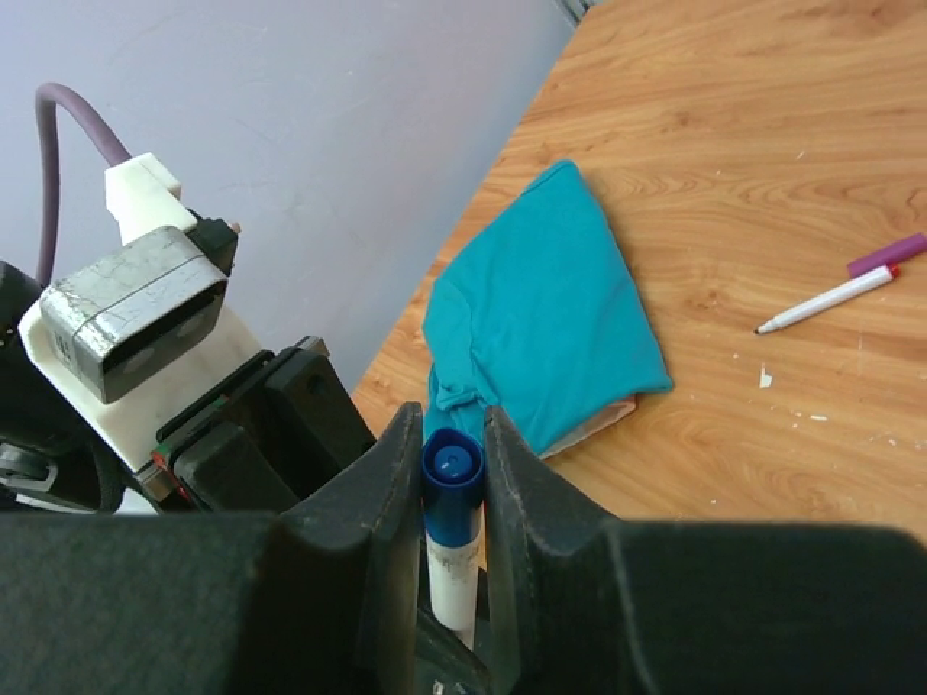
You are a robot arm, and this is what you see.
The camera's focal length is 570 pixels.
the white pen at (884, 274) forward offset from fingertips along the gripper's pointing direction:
16.7 cm
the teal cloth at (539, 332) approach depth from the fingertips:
25.2 cm
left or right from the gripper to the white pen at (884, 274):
right
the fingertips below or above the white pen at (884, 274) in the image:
below
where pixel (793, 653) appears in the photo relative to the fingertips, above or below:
below
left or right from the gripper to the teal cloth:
right
